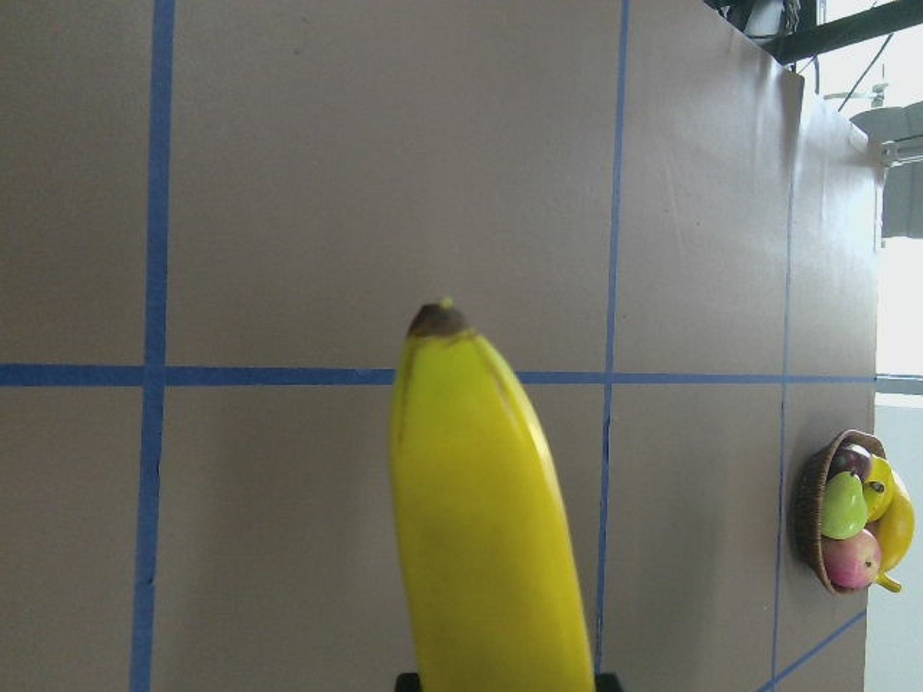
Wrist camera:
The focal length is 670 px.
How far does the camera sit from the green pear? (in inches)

34.5

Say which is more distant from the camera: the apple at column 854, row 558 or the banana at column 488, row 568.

apple

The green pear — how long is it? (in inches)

3.5

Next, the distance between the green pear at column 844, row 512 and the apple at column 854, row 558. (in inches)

2.8

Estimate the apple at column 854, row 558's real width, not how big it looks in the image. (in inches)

2.9

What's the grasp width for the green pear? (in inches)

2.2

